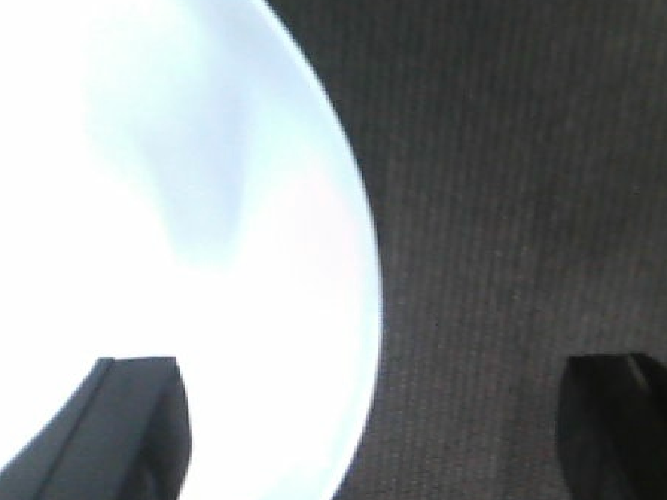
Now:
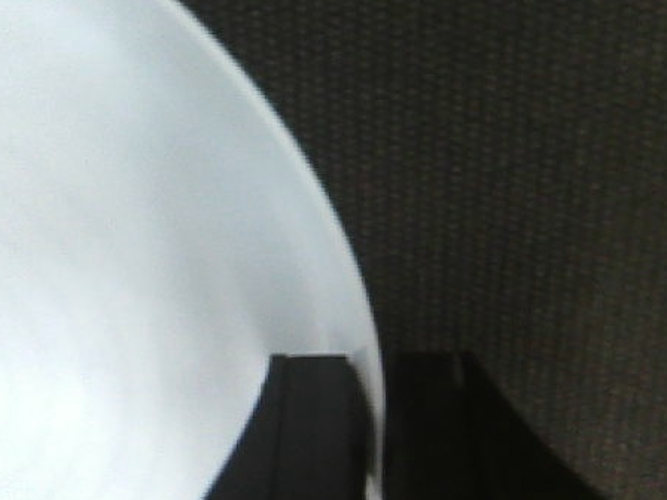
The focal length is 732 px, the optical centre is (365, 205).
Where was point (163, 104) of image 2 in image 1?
[244, 56]
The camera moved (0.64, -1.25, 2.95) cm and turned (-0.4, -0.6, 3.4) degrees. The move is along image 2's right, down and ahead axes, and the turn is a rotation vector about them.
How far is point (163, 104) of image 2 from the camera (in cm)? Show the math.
In image 1: (244, 56)
Lens distortion: small
Corrected for the turn = (244, 56) rotated by (0.4, 0.6, -3.4) degrees = (243, 58)
Disparity in x = 243 - 163 = 80 px
Pixels from centre = 243 - 365 = -122 px
Depth = (focal length · move right - pixels from centre · move ahead) / disparity = (732 · 0.64 - (-122) · 2.95) / 80 = (468.48 - (-359.9)) / 80 = 828.38 / 80 = 10.4 cm
